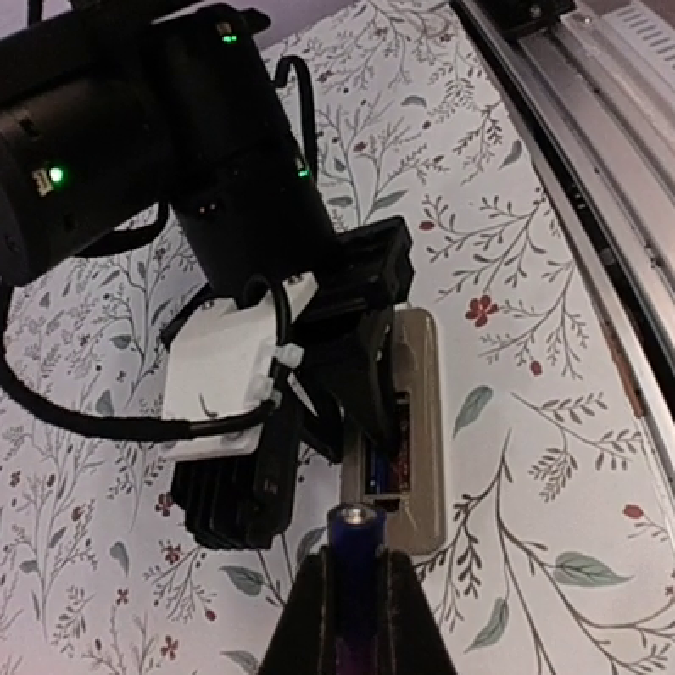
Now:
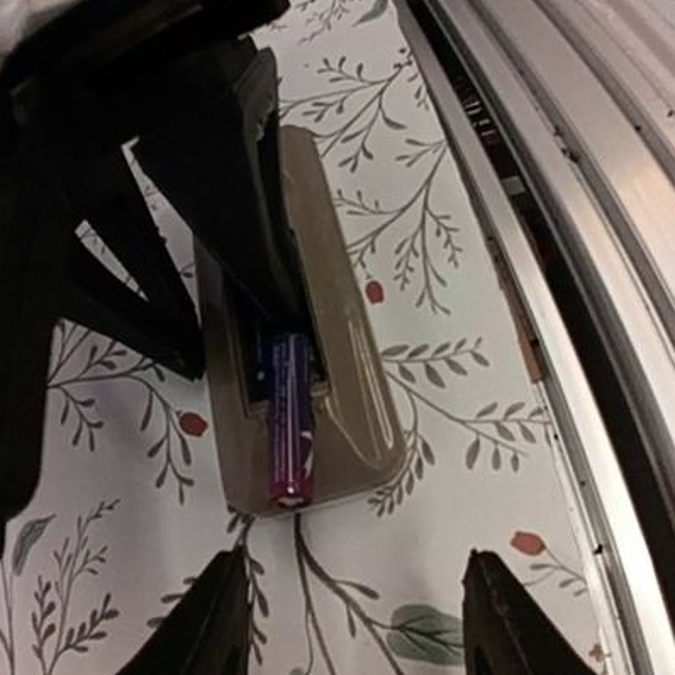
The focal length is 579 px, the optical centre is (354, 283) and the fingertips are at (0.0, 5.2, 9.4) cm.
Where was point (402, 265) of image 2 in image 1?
[552, 349]
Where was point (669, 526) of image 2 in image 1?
out of view
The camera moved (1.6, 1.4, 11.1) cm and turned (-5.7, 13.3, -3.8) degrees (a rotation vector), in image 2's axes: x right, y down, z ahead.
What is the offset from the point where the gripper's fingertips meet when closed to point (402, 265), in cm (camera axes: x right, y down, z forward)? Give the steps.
Match in image 1: (552, 349)
Lens distortion: too large to triangulate
Depth ≈ 18.2 cm
Right of the camera = (x − centre x) × depth / focal length = (402 − 354) × 18.2 / 579 = 1.5 cm
Down from the camera = (y − centre y) × depth / focal length = (265 − 283) × 18.2 / 579 = -0.6 cm
From the fingertips = (right, down, depth) − fingertips = (1.5, -0.6, 18.2) − (0.0, 5.2, 9.4) = (1.5, -5.8, 8.8) cm
Between the fingers? no
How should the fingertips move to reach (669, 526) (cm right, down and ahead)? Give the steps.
Match in image 1: out of view, so can't triangulate
Depth ≈ 13.2 cm
Right of the camera ≈ 8.5 cm
Down from the camera ≈ 6.6 cm
From the fingertips = (right, down, depth) − fingertips = (8.5, 6.6, 13.2) − (0.0, 5.2, 9.4) = (8.5, 1.4, 3.8) cm
Between the fingers? no
